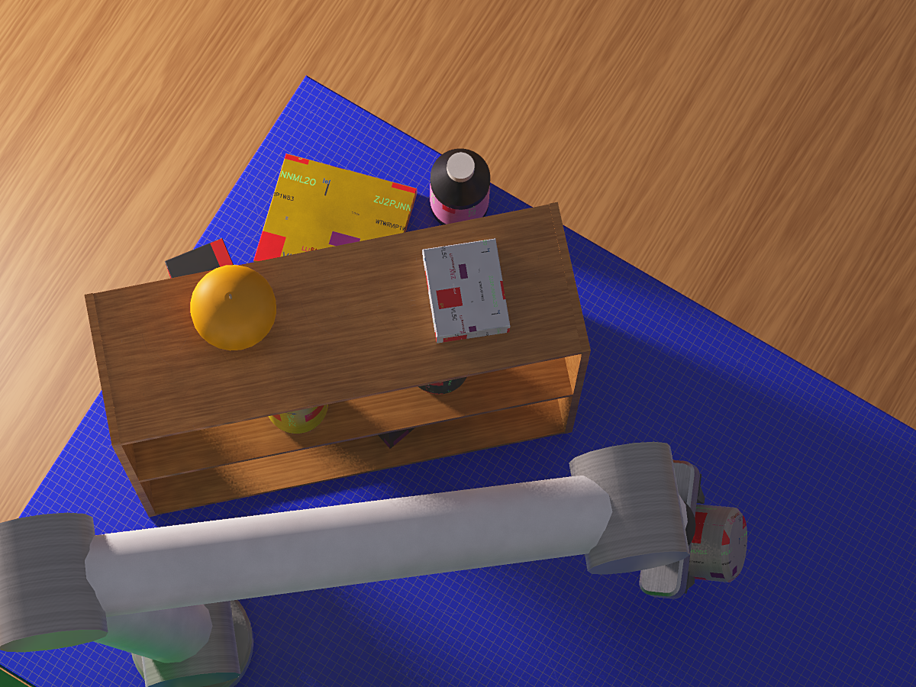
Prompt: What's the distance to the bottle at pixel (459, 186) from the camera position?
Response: approx. 3.3 m

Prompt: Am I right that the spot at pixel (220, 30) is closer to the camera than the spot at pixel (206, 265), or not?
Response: no

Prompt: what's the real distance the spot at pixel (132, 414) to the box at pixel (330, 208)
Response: approx. 0.5 m

